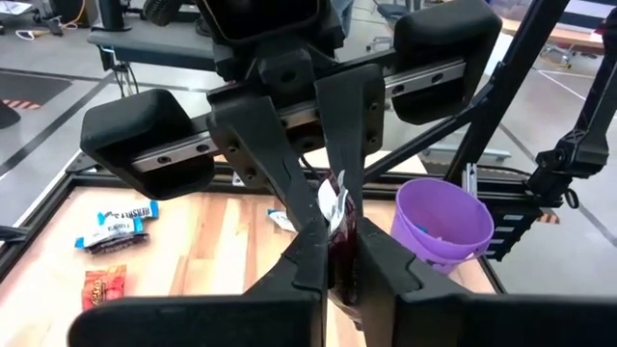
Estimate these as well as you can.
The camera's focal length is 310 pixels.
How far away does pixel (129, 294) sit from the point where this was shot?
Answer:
42.2 centimeters
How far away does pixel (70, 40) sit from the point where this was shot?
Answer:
316.7 centimeters
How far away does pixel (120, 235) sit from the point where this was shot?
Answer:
47.2 centimeters
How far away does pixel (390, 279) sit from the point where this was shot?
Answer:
6.4 centimeters
